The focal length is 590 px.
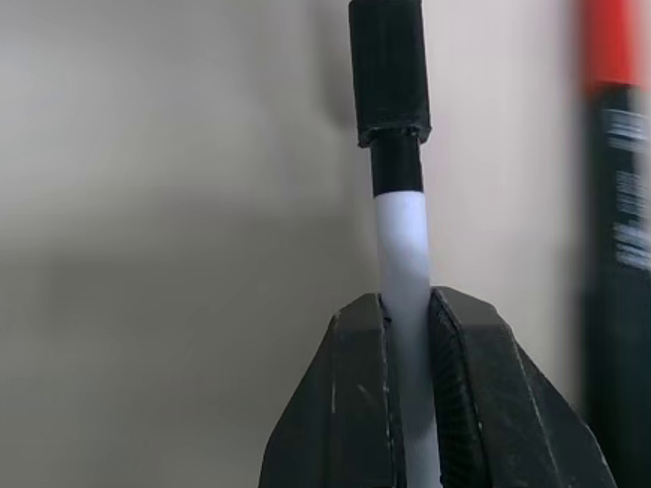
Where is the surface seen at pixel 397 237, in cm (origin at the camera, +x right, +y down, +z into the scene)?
(1.2, -0.1, 10.0)

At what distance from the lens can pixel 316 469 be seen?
0.061 m

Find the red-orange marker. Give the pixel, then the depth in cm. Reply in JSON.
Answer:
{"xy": [621, 241], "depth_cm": 11.2}

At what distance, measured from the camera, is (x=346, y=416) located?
65 mm

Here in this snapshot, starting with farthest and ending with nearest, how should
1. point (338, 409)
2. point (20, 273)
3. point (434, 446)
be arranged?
1. point (20, 273)
2. point (434, 446)
3. point (338, 409)

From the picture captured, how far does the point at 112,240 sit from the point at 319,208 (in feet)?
0.129

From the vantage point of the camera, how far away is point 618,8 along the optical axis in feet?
0.409

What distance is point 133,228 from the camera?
114 millimetres

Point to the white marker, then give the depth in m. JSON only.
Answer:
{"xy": [401, 235], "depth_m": 0.100}

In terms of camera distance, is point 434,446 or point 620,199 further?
point 620,199

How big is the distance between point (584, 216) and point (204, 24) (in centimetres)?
8.9

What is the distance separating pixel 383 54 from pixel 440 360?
0.176ft

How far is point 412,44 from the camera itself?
10.3 cm

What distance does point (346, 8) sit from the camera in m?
0.128

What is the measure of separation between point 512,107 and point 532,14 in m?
0.024

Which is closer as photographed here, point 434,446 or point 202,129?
point 434,446

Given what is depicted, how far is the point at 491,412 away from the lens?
6.4 centimetres

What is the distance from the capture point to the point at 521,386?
0.221 feet

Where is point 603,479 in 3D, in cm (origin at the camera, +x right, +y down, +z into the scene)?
(2.9, 2.5, 5.9)
